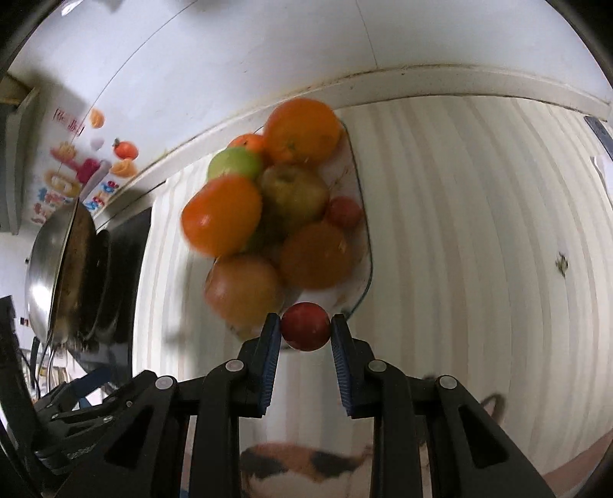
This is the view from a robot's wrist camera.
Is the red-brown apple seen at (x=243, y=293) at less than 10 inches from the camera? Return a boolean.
True
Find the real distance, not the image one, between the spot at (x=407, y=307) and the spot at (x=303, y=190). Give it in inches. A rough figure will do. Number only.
5
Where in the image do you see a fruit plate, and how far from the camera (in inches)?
(x=362, y=245), 7 inches
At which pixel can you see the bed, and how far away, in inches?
Not found
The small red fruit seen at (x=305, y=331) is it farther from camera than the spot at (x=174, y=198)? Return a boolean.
False
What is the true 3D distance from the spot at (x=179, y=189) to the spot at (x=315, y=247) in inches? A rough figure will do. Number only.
13
